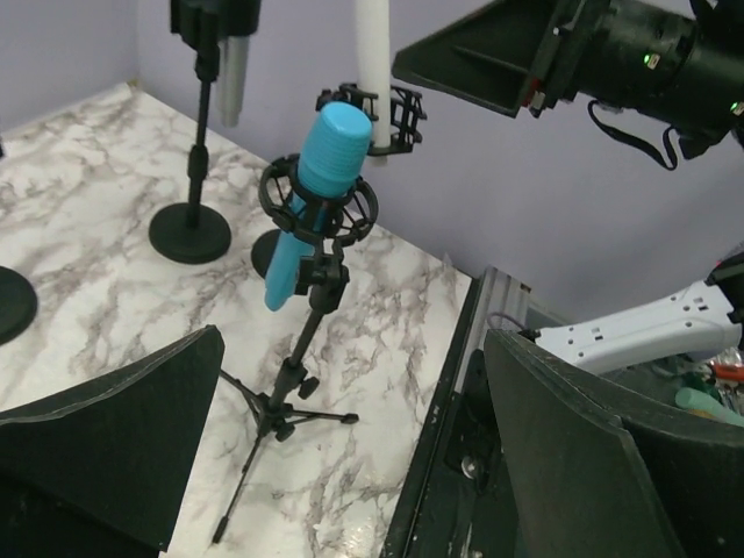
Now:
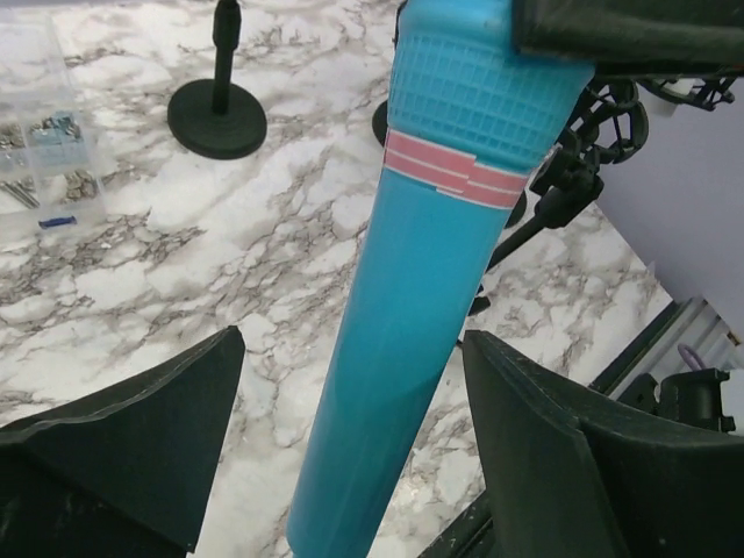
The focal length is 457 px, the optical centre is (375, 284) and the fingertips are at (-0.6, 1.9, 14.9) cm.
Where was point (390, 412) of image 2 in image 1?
out of view
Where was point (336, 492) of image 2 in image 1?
out of view
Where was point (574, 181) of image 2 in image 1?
[326, 276]
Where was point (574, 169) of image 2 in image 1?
[322, 264]
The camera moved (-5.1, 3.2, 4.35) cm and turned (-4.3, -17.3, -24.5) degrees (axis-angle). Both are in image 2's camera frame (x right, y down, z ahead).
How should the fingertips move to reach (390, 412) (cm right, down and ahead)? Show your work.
Same point in image 1: out of view, so can't triangulate
Depth by eye ≈ 12.9 cm
Right of the camera = (x − centre x) × depth / focal length = (390 − 375) × 12.9 / 457 = 0.4 cm
Down from the camera = (y − centre y) × depth / focal length = (412 − 284) × 12.9 / 457 = 3.6 cm
From the fingertips = (right, down, depth) − fingertips = (0.4, 3.6, 12.9) − (-0.6, 1.9, 14.9) = (1.0, 1.7, -2.0) cm
Between the fingers? maybe
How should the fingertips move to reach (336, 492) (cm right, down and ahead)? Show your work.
Same point in image 1: out of view, so can't triangulate
Depth by eye ≈ 14.3 cm
Right of the camera = (x − centre x) × depth / focal length = (336 − 375) × 14.3 / 457 = -1.2 cm
Down from the camera = (y − centre y) × depth / focal length = (492 − 284) × 14.3 / 457 = 6.5 cm
From the fingertips = (right, down, depth) − fingertips = (-1.2, 6.5, 14.3) − (-0.6, 1.9, 14.9) = (-0.6, 4.6, -0.6) cm
Between the fingers? no
